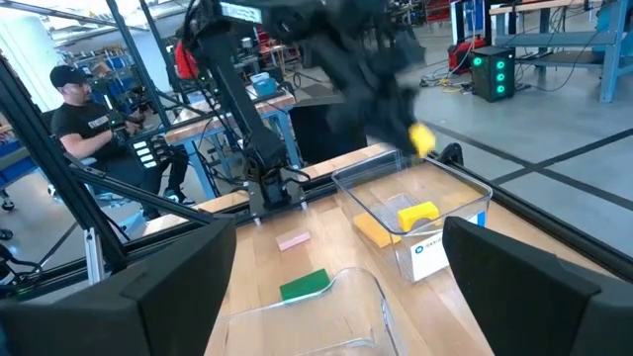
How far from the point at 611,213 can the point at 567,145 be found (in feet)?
2.726

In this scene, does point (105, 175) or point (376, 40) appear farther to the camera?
point (105, 175)

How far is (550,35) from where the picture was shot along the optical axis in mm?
3005

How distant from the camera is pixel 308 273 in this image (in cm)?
51.9

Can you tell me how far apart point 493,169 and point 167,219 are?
6.834 ft

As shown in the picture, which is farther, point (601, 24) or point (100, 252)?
point (601, 24)

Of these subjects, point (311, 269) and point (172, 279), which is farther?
point (311, 269)

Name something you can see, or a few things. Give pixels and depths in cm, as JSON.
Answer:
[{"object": "cube", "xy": [420, 138], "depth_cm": 42.3}, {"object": "person", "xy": [85, 118], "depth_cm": 185.3}]

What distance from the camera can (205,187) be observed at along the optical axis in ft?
6.374

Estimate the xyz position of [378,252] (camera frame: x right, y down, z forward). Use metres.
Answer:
(0.103, 0.125, 0.520)

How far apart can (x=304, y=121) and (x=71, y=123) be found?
5.297 ft

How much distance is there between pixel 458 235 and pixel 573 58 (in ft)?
13.102

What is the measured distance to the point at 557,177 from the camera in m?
1.902

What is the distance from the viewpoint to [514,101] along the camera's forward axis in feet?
10.485

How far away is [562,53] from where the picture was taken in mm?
3227

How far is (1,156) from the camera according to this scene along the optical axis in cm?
330.9

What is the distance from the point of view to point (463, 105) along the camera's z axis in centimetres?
344.5

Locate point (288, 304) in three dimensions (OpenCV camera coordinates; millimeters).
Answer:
(-40, 189, 471)
